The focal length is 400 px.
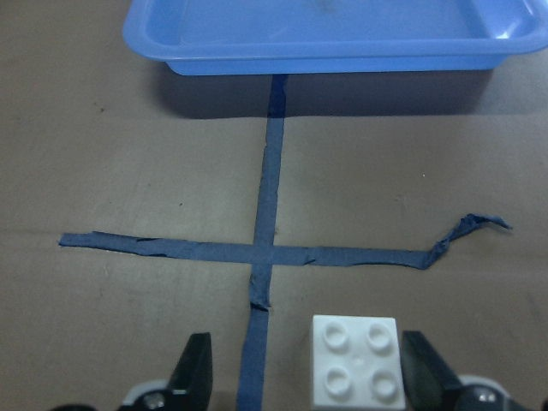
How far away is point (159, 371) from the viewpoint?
164mm

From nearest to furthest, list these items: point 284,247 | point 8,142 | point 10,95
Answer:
point 284,247 → point 8,142 → point 10,95

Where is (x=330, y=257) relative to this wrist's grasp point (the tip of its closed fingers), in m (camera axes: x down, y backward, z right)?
(-0.033, -0.029, 0.014)

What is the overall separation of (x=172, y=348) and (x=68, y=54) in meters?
0.23

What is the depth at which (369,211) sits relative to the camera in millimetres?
202

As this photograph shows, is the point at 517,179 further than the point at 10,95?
No

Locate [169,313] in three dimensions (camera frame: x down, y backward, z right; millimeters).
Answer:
(48, -177, -47)

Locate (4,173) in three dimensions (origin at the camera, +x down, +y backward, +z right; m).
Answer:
(-0.018, -0.224, -0.153)

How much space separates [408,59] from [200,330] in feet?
0.61

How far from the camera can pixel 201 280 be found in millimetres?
185

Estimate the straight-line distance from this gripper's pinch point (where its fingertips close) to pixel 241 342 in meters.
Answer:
0.03

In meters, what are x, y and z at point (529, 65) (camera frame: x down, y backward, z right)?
(-0.092, -0.259, 0.166)

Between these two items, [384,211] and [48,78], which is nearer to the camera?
[384,211]

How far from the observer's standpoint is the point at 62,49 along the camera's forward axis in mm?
286

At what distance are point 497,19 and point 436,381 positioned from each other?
0.25 m

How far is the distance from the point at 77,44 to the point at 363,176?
22.9 centimetres

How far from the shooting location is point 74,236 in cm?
20.0

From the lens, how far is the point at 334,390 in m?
0.14

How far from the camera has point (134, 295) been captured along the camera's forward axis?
0.18m

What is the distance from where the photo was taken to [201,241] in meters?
0.20

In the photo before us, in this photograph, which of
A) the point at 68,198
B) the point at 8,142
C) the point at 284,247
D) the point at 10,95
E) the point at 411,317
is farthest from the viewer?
the point at 10,95

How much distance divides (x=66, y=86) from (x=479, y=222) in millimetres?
263

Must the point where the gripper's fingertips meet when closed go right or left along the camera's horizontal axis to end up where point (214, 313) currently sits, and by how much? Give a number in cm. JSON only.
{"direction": "left", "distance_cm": 3.9}

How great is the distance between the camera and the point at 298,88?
0.830 ft

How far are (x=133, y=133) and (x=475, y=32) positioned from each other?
241 millimetres

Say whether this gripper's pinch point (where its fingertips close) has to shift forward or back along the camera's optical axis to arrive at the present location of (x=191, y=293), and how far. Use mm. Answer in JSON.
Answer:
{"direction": "forward", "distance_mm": 22}

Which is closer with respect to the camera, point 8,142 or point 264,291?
point 264,291
